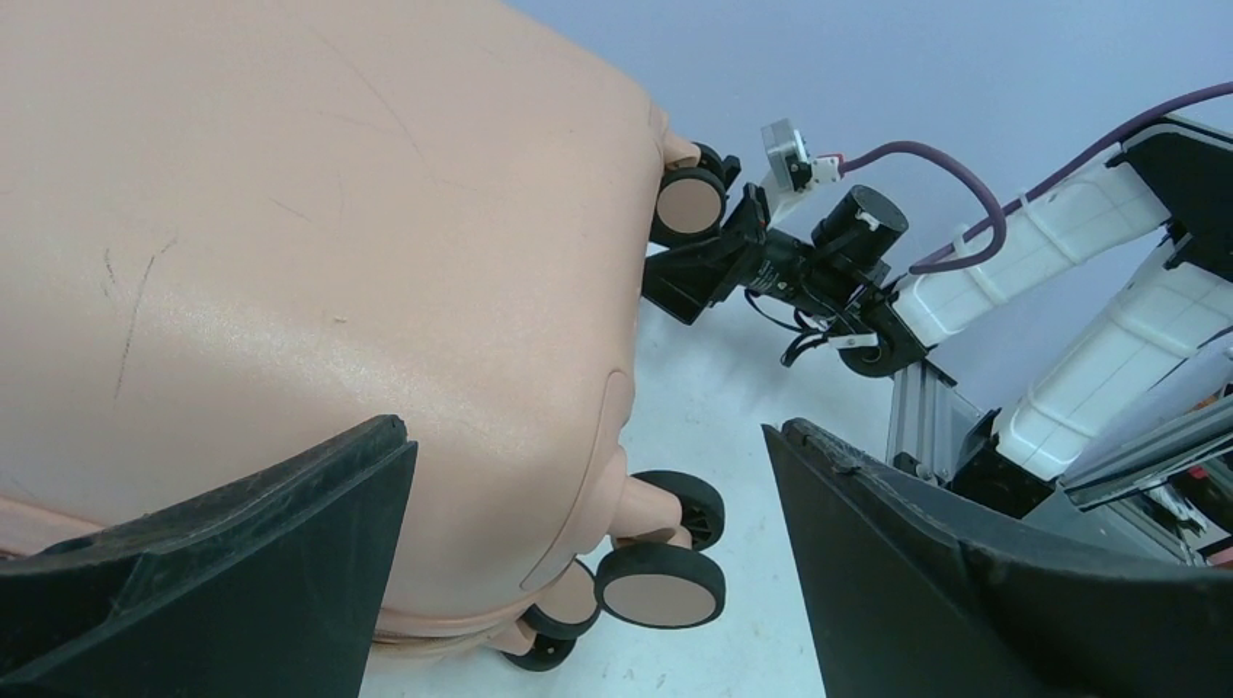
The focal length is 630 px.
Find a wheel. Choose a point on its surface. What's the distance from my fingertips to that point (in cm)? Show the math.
Where the fingertips would meet: at (591, 428), depth ≈ 14.9 cm
Wheel: at (660, 588), depth ≈ 25.3 cm
Ahead = object depth − fingertip depth = 25.3 − 14.9 = 10.4 cm
Right of the fingertips ≈ 2.4 cm
Down from the fingertips ≈ 7.6 cm
Straight-line distance = √(ahead² + right² + down²) = √(10.4² + 2.4² + 7.6²) = 13.1 cm
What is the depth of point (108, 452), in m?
0.195
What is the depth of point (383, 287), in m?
0.222
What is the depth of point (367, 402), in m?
0.202
